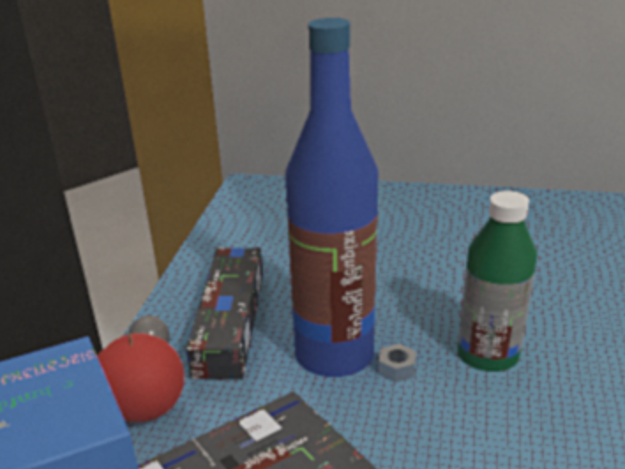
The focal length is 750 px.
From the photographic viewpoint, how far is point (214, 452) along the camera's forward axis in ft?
1.917

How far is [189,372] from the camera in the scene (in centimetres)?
67.8

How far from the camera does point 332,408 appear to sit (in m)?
0.643

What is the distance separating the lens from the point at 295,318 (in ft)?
2.211

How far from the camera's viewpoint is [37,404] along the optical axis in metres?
0.232

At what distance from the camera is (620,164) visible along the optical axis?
0.968 m

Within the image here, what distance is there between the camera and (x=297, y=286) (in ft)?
2.135

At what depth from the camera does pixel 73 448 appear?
0.214m

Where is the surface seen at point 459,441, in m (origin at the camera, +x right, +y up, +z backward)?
(0.121, -0.171, -0.603)

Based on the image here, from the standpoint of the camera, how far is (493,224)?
632 millimetres
